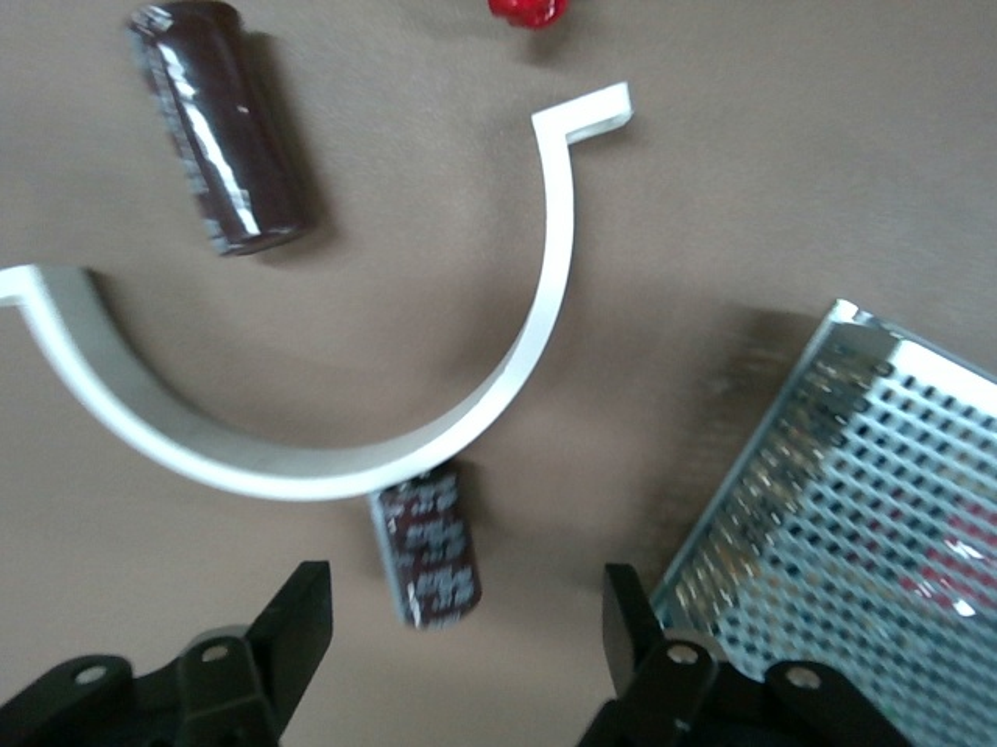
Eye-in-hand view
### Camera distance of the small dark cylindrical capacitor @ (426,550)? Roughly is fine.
186 millimetres

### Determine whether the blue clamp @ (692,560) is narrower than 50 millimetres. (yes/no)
Not in this picture

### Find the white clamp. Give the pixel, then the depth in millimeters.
(312,453), 202 millimetres

